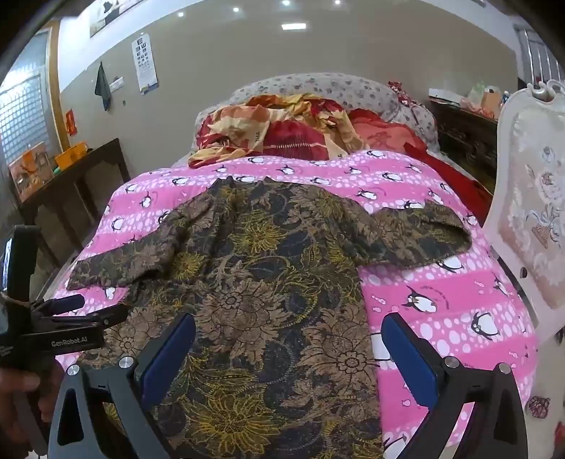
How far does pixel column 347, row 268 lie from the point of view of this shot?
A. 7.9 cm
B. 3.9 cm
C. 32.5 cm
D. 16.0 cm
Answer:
C.
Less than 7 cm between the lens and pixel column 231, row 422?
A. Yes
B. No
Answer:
B.
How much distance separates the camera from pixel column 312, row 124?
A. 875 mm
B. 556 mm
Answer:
A.
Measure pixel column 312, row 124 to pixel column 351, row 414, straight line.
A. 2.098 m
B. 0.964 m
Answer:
B.
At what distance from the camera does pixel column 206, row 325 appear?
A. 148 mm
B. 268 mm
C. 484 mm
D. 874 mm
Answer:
B.
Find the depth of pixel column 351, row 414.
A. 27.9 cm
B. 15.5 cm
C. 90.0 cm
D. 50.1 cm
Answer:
B.
